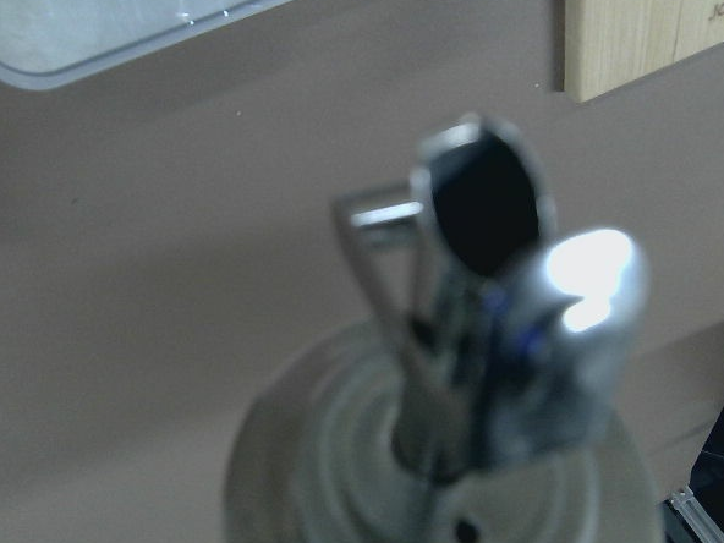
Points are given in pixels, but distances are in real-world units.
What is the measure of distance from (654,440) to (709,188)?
0.51 metres

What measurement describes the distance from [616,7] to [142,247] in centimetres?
29.4

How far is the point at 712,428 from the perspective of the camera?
88.8cm

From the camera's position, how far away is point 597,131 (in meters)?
0.39

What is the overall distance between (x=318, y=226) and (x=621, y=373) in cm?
45.8

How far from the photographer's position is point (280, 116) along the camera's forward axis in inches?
11.83

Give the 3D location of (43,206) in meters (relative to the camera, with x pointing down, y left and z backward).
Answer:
(-0.034, 0.164, -0.288)

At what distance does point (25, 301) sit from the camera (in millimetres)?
321

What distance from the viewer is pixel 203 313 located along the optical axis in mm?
374

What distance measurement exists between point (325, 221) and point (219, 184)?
7.3cm

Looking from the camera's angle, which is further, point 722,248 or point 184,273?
point 722,248

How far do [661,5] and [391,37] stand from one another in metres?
0.15

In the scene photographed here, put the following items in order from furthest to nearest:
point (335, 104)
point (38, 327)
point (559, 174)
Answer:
1. point (559, 174)
2. point (38, 327)
3. point (335, 104)

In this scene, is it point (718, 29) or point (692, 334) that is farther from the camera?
point (692, 334)

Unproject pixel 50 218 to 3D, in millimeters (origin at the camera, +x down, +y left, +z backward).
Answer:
(-28, 163, -294)

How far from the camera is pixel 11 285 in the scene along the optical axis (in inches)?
12.28

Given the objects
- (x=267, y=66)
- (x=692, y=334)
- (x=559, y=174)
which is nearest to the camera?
(x=267, y=66)

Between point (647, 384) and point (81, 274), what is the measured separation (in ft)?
2.12

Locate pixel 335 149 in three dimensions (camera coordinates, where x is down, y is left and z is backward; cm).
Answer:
(-7.0, 1.5, -32.6)

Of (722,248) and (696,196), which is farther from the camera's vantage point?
(722,248)

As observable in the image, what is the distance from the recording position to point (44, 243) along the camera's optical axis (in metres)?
0.30

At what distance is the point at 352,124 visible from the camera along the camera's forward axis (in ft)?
1.04

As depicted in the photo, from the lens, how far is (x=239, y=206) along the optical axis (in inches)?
12.94
